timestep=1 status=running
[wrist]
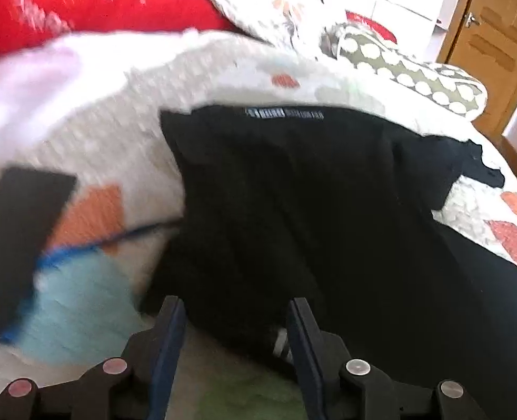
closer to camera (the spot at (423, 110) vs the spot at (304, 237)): the spot at (304, 237)
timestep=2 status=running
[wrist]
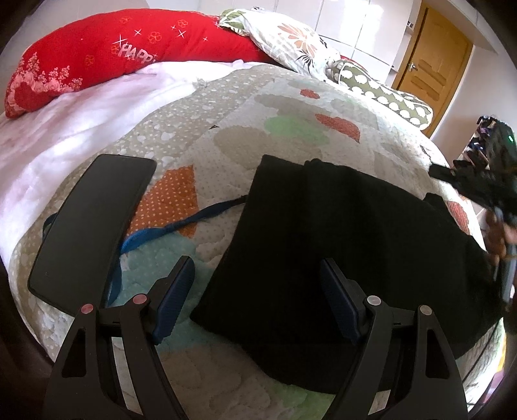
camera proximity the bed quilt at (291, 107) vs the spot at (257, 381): the spot at (257, 381)
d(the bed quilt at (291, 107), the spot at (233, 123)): 12.5 centimeters
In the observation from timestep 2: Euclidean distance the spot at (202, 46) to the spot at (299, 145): 46.2 centimeters
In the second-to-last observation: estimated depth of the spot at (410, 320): 18.9 centimeters
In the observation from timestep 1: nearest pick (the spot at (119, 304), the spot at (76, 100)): the spot at (119, 304)
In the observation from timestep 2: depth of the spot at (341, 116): 31.3 centimeters
